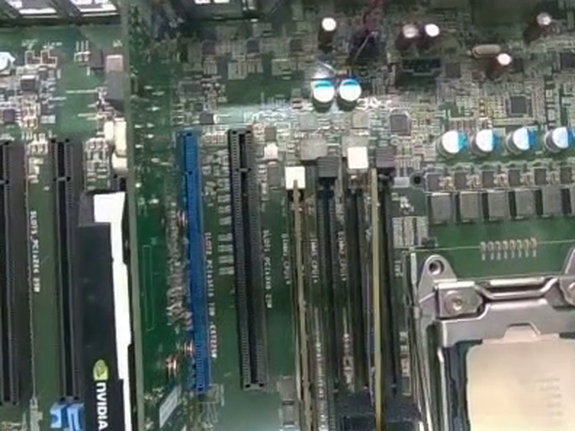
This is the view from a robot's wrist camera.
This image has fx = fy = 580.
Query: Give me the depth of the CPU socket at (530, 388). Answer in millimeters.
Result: 198 mm.
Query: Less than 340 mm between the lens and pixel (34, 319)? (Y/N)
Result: Y.
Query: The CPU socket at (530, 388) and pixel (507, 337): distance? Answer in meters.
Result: 0.020 m.
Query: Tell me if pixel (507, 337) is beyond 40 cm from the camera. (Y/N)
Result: N.
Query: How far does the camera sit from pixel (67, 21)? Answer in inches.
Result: 8.2 in.
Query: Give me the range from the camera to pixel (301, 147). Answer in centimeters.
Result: 20.4 cm.
